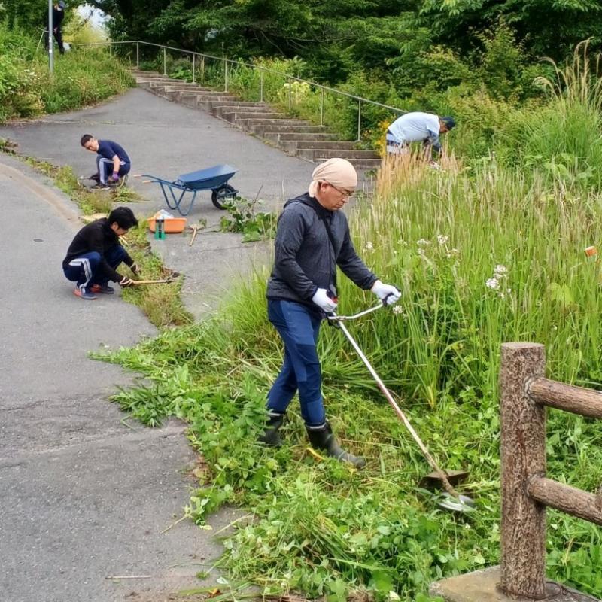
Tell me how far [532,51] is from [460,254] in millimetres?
11968

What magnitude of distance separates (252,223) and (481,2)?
8460 mm

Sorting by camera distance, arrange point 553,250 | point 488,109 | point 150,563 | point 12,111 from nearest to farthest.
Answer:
point 150,563 → point 553,250 → point 488,109 → point 12,111

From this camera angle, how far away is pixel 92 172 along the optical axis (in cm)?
1504

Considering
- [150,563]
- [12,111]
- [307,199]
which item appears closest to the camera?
[150,563]

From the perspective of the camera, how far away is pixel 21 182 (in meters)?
14.3

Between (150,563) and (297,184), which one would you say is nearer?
(150,563)

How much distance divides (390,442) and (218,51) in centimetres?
2549

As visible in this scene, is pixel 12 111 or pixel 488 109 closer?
pixel 488 109

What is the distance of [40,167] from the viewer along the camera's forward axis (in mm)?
15320

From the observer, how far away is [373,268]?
6.82 metres

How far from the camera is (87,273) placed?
28.4ft

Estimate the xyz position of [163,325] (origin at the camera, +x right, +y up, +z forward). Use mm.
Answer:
(-1225, -218, 7906)

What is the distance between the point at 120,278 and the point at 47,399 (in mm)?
2588

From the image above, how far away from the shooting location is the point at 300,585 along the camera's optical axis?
3.97 meters

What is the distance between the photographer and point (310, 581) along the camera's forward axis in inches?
156

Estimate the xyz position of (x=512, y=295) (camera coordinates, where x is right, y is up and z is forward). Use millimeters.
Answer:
(1418, 38, 5938)

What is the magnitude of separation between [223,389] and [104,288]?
321 cm

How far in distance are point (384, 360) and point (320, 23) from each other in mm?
25183

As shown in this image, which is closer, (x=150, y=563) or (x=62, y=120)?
(x=150, y=563)

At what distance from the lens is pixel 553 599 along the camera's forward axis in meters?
3.47

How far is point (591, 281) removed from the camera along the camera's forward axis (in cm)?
595

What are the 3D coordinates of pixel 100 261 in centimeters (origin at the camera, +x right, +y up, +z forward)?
(-194, 38, 857)
